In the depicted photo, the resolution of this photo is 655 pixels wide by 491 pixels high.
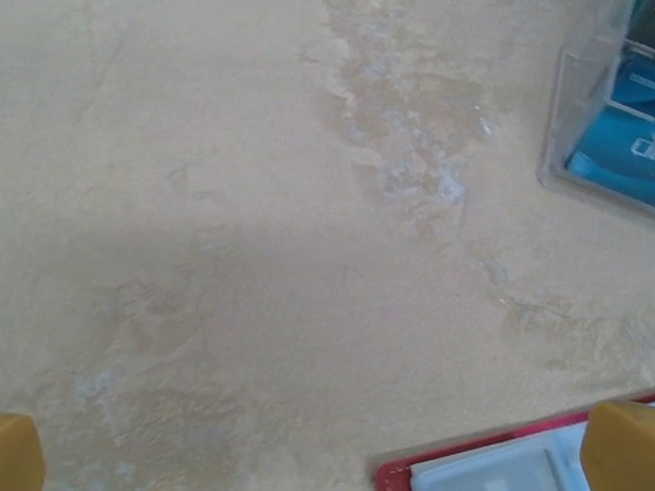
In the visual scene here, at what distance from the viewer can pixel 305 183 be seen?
0.801ft

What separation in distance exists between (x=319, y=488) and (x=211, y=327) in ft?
0.232

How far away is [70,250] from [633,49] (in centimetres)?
25.6

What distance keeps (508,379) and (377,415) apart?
58 millimetres

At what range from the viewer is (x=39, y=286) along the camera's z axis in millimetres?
203

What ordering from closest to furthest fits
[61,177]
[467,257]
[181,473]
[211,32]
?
1. [181,473]
2. [61,177]
3. [467,257]
4. [211,32]

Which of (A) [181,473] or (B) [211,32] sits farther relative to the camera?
(B) [211,32]

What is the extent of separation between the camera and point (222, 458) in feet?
0.636

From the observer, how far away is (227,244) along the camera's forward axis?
0.740 ft

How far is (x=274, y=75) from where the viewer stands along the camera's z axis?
0.866ft

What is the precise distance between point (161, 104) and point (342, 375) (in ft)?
0.472

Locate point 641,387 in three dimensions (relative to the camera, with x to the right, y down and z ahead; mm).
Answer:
(133, 60, 239)

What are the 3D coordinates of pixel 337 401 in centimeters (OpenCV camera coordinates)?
(0.4, 5.9, 21.0)

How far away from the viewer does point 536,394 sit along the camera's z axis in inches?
8.97

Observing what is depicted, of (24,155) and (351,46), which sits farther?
(351,46)

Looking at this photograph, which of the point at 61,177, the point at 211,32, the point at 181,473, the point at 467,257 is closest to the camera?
the point at 181,473

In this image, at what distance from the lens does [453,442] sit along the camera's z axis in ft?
0.700

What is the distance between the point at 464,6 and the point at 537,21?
45mm

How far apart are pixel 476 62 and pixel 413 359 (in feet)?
0.548

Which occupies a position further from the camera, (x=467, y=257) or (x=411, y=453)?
(x=467, y=257)

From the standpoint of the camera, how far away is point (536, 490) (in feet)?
0.671

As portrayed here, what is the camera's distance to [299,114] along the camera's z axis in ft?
0.846

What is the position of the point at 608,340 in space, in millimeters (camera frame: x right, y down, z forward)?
(122, 41, 244)
